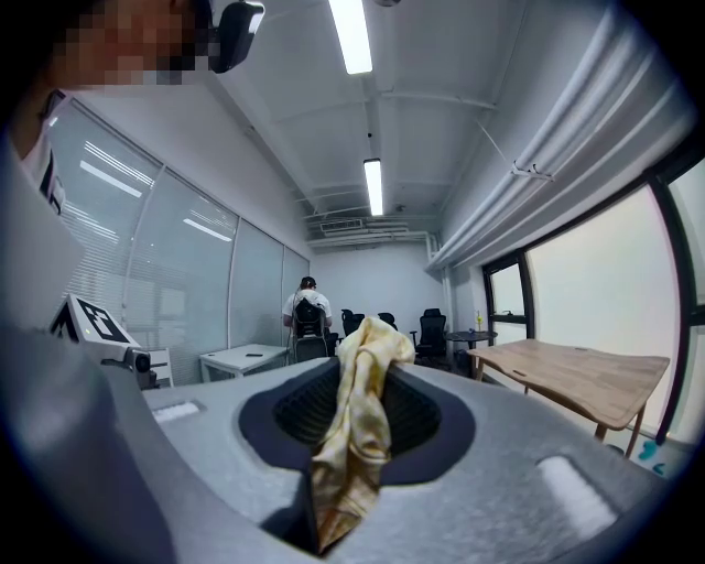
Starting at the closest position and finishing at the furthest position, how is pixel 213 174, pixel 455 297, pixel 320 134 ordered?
pixel 213 174 < pixel 320 134 < pixel 455 297

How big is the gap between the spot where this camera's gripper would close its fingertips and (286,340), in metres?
3.41

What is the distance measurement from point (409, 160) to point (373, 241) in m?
2.05

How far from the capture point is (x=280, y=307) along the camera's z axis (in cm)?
295.7

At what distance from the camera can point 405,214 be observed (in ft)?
13.00

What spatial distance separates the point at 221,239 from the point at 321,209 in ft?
8.68

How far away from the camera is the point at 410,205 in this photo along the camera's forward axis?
3.71 meters

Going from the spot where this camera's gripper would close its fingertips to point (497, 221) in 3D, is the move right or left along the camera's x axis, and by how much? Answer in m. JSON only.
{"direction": "right", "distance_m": 1.715}

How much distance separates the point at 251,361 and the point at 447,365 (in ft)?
11.68

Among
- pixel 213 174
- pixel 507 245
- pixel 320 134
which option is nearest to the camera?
pixel 213 174

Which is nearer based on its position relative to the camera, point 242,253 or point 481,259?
point 242,253

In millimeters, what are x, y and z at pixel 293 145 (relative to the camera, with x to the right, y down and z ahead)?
(-974, -2140, 2169)

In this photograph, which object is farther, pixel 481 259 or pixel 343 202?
pixel 343 202

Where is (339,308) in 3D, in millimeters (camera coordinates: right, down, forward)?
(-363, 757, 4148)

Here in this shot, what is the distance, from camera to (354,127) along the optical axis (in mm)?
1917

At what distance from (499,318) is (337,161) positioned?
12.822 feet

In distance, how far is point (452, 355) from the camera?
3249 millimetres

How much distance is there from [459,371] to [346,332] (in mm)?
2348

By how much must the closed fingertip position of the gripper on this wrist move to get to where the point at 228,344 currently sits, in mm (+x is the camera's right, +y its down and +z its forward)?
(-1580, 772, 1627)

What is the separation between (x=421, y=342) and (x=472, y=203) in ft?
9.40

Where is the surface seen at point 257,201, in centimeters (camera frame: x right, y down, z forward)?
(-160.5, -129.3, 238.4)

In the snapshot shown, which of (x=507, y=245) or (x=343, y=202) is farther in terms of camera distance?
(x=343, y=202)

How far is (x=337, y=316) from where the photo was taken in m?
4.12

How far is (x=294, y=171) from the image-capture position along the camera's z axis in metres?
2.58

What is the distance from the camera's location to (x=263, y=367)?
2.10m

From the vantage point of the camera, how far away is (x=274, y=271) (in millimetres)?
2887

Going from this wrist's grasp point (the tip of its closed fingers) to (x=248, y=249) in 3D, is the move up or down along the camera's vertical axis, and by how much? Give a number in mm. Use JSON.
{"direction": "up", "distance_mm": 499}
